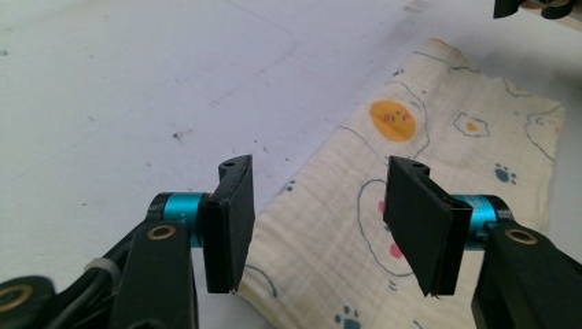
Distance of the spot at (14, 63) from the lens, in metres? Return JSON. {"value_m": 0.216}
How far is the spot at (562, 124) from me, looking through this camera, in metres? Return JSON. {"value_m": 0.267}
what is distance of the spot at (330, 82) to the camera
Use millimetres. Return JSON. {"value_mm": 256}
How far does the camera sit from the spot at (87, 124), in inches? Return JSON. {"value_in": 7.6}
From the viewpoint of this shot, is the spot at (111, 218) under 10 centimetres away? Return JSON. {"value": false}
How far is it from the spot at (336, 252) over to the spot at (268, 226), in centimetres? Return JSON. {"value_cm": 4.0}
